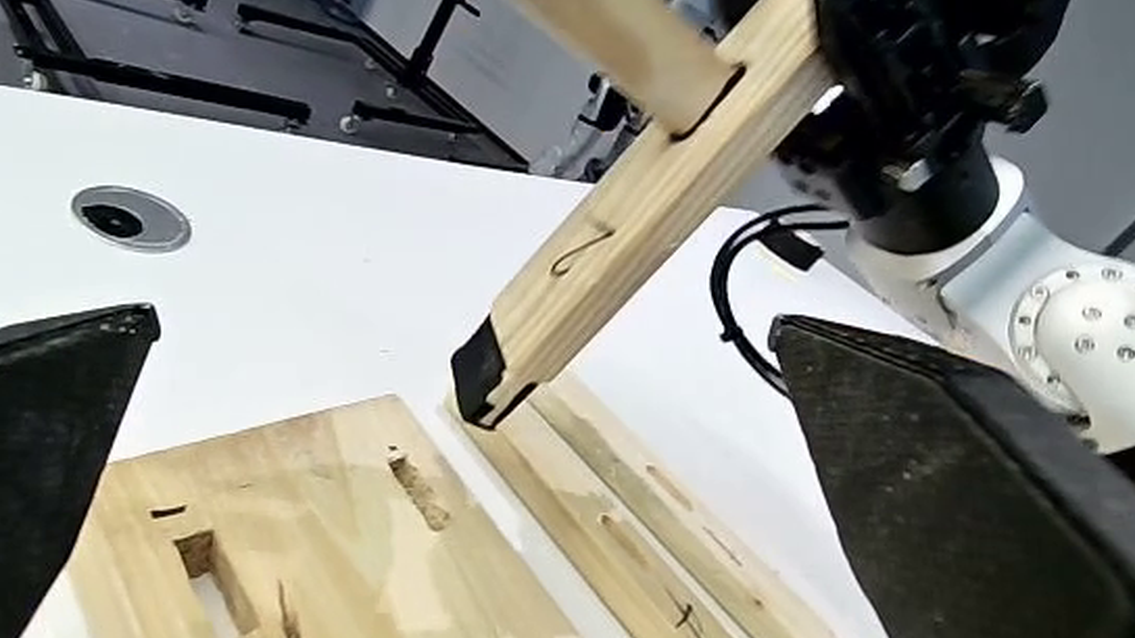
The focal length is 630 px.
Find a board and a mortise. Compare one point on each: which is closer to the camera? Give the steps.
Board: at (376, 603), depth ~ 21.1 cm
Mortise: at (418, 488), depth ~ 26.0 cm
Compare the depths: 21.1 < 26.0
Answer: board
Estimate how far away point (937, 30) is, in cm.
17.8
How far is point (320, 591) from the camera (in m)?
0.205
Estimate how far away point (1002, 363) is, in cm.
25.6
